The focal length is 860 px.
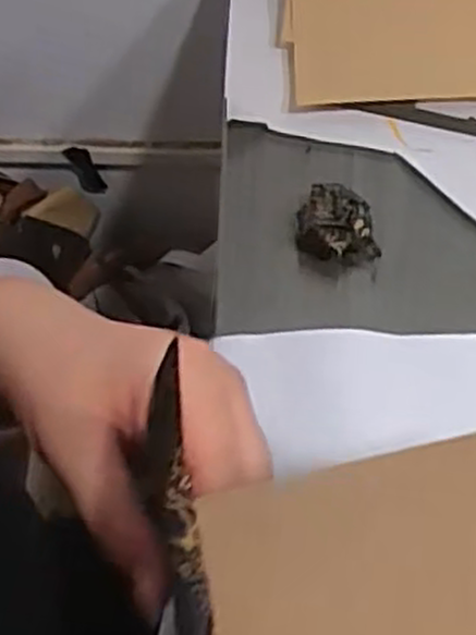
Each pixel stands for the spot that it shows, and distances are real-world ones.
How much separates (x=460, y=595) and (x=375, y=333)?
0.34m

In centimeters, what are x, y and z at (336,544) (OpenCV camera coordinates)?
(2.6, 5.9, 23.1)

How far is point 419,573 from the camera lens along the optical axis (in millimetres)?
227

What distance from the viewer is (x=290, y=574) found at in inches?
8.94

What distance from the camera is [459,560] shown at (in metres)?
0.23

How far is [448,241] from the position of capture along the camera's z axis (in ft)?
1.97

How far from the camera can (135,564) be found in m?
0.31

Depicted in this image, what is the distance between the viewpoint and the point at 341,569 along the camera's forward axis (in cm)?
22.8

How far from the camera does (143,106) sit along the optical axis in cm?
103.5

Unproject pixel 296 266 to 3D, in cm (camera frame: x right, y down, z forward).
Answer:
(4.2, -3.7, 60.1)

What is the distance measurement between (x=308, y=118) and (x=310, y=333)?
0.642 feet

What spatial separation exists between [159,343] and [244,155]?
0.35m

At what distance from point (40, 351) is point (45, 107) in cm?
77.3

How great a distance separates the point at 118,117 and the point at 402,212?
540 millimetres

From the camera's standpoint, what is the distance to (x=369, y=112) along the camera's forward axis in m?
0.67

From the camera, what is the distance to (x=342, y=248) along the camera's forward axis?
57.9 centimetres

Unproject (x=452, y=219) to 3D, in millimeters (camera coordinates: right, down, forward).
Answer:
(157, -72, 607)
